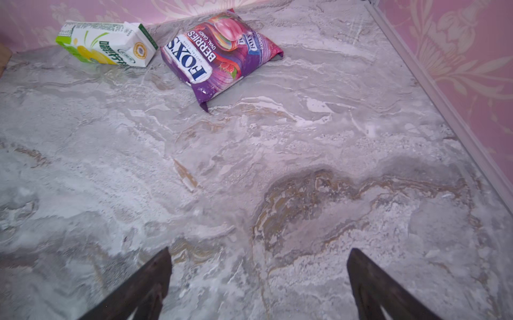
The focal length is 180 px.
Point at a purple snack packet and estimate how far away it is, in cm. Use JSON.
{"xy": [219, 55], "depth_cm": 25.2}
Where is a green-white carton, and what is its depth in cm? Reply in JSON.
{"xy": [105, 44], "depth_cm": 26.8}
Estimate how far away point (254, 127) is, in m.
0.236
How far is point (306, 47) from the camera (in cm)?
28.6
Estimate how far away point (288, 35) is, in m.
0.302
